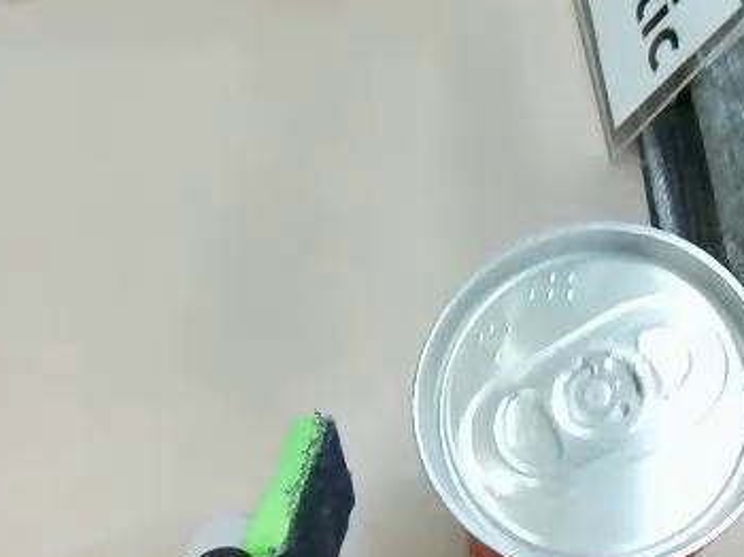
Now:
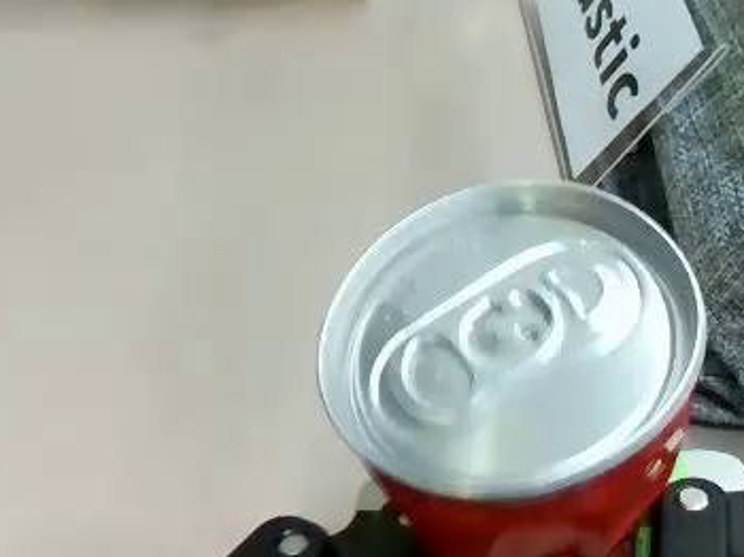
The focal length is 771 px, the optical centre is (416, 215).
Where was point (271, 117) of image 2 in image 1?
[324, 65]
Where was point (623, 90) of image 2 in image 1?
[664, 44]
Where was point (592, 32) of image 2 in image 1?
out of view
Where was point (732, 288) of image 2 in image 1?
out of view
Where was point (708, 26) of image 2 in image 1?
out of view
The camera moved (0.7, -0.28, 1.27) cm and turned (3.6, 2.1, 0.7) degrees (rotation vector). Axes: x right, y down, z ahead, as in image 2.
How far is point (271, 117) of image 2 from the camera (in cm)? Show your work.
Same point in image 1: (324, 65)
Lens distortion: small
Corrected for the turn = (324, 65) rotated by (-3.6, -2.1, -0.7) degrees = (295, 115)
Parallax in x = 295 − 271 = 24 px
Pixels from centre = 295 − 416 = -121 px
Depth = (focal length × move right − pixels from centre × move ahead) ÷ parallax = (771 × 0.7 − (-121) × 1.27) ÷ 24 = (539.7 − (-153.67)) ÷ 24 = 693.37 ÷ 24 = 28.9 cm
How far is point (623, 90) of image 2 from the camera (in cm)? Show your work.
Same point in image 1: (664, 44)
Lens distortion: too large to triangulate
Depth by eye ≈ 24.7 cm
